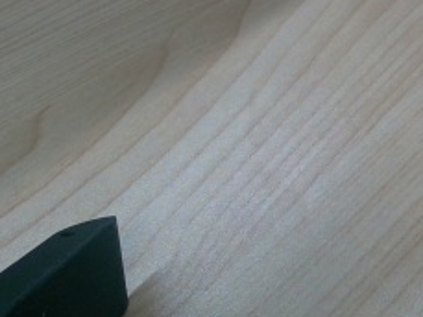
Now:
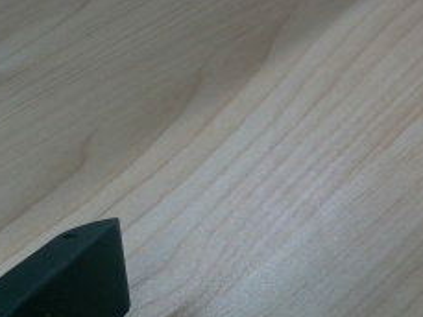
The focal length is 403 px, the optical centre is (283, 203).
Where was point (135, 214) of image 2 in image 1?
[101, 202]
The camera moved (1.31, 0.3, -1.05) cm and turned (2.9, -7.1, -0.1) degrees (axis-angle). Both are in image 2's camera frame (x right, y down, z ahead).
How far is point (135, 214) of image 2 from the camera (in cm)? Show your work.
In image 1: (101, 202)
Lens distortion: small
Corrected for the turn = (101, 202) rotated by (-2.9, 7.1, 0.1) degrees = (158, 222)
Disparity in x = 158 − 135 = 23 px
Pixels from centre = 158 − 283 = -125 px
Depth = (focal length × move right − pixels from centre × move ahead) ÷ disparity = (403 × 1.31 − (-125) × (-1.05)) ÷ 23 = (527.93 − 131.25) ÷ 23 = 396.68 ÷ 23 = 17.2 cm
